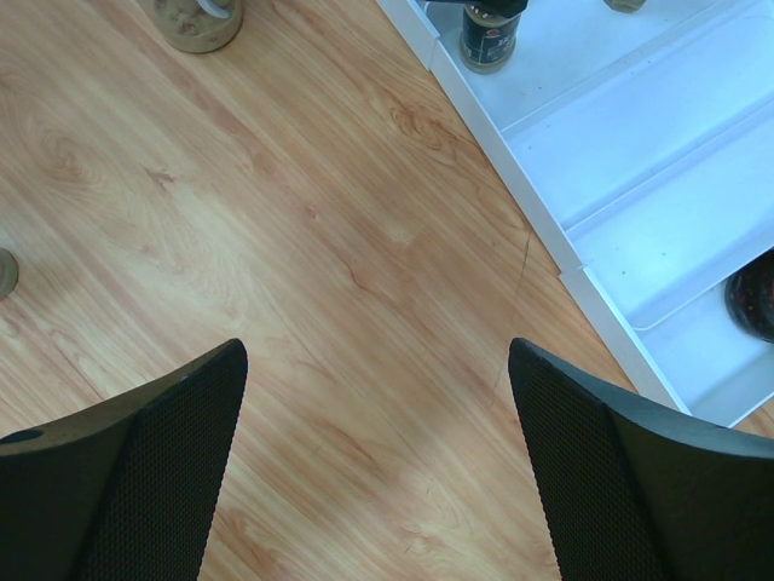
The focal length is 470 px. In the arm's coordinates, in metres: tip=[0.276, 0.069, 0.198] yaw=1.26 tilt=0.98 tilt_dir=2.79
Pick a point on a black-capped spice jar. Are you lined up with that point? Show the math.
Black-capped spice jar: pixel (751, 287)
Going straight down, the gripper lands at: (365, 347)
Offset right in the picture ~ 0.260 m
Offset up in the picture ~ 0.038 m
Picture right, in the arm's axes = (cos(yaw), sin(yaw)) = (cos(1.26), sin(1.26)) = (0.306, 0.952)
Picture up, in the arm's axes = (-sin(yaw), cos(yaw)) = (-0.952, 0.306)
Move = offset right * picture right + offset up * picture up = 0.260 * (0.306, 0.952) + 0.038 * (-0.952, 0.306) = (0.043, 0.259) m
Goal = tip + move = (0.276, 0.069) + (0.043, 0.259) = (0.319, 0.328) m
Distance to move = sqrt(0.043**2 + 0.259**2) = 0.263 m
Lined up (within 0.02 m)? 0.263 >= 0.02, so no
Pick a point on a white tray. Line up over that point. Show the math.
White tray: pixel (624, 126)
Going straight down, the gripper lands at: (365, 347)
Offset right in the picture ~ 0.193 m
Offset up in the picture ~ 0.162 m
Picture right, in the arm's axes = (cos(yaw), sin(yaw)) = (cos(1.26), sin(1.26)) = (0.306, 0.952)
Picture up, in the arm's axes = (-sin(yaw), cos(yaw)) = (-0.952, 0.306)
Move = offset right * picture right + offset up * picture up = 0.193 * (0.306, 0.952) + 0.162 * (-0.952, 0.306) = (-0.095, 0.233) m
Goal = tip + move = (0.276, 0.069) + (-0.095, 0.233) = (0.181, 0.302) m
Distance to move = sqrt((-0.095)**2 + 0.233**2) = 0.252 m
Lined up before moving (within 0.02 m)? 0.252 >= 0.02, so no
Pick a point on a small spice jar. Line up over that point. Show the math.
Small spice jar: pixel (487, 41)
Going straight down, the gripper lands at: (365, 347)
Offset right in the picture ~ 0.080 m
Offset up in the picture ~ 0.199 m
Picture right, in the arm's axes = (cos(yaw), sin(yaw)) = (cos(1.26), sin(1.26)) = (0.306, 0.952)
Picture up, in the arm's axes = (-sin(yaw), cos(yaw)) = (-0.952, 0.306)
Move = offset right * picture right + offset up * picture up = 0.080 * (0.306, 0.952) + 0.199 * (-0.952, 0.306) = (-0.165, 0.137) m
Goal = tip + move = (0.276, 0.069) + (-0.165, 0.137) = (0.111, 0.206) m
Distance to move = sqrt((-0.165)**2 + 0.137**2) = 0.214 m
Lined up before moving (within 0.02 m)? 0.214 >= 0.02, so no
